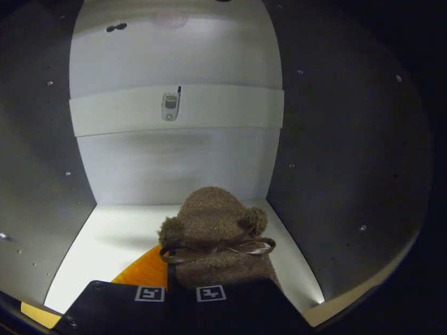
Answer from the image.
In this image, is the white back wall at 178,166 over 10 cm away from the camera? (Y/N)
Y.
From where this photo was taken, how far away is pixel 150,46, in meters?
~0.175 m.
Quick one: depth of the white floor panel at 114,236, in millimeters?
~206 mm.
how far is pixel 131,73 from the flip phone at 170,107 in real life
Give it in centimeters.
~8.2 cm.
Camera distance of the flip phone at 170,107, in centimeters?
~22.6 cm.
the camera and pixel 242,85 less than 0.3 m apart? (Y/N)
Y.
